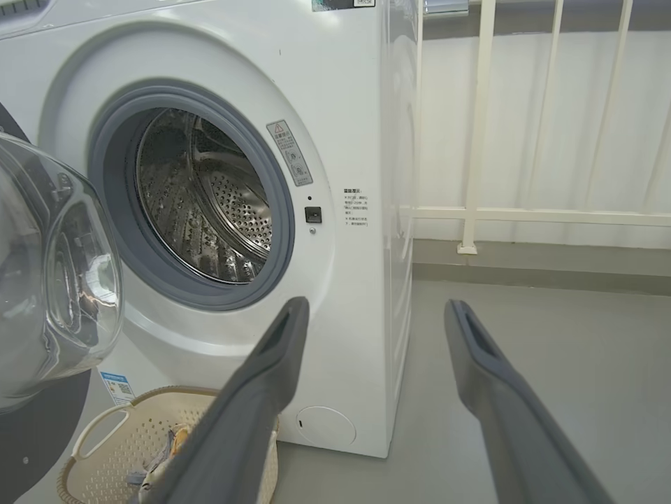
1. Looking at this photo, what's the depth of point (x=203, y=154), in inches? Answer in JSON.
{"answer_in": 29.4}
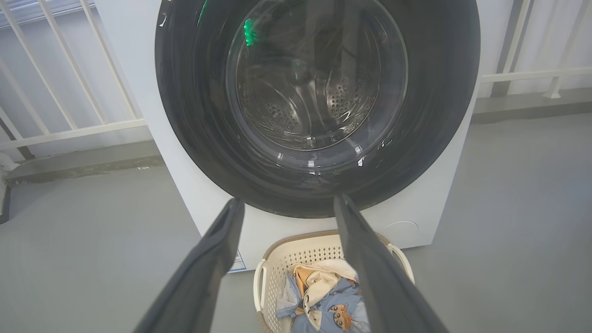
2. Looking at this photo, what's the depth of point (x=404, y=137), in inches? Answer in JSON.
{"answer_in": 15.5}
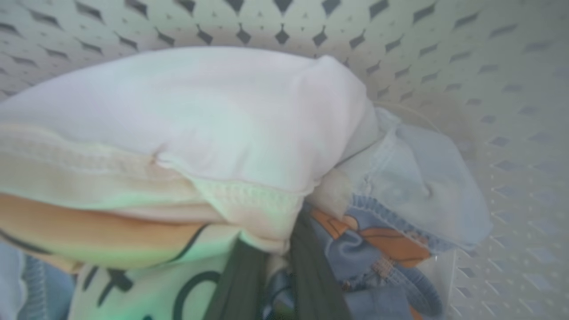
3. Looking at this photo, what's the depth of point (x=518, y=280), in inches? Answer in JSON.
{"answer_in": 4.9}
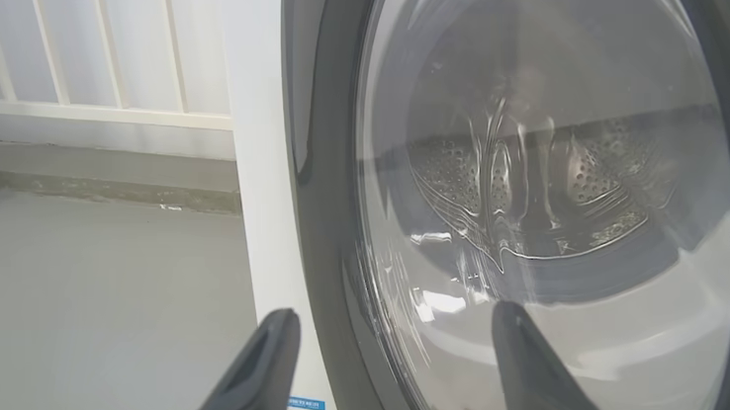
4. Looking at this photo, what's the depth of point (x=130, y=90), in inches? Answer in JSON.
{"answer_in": 49.5}
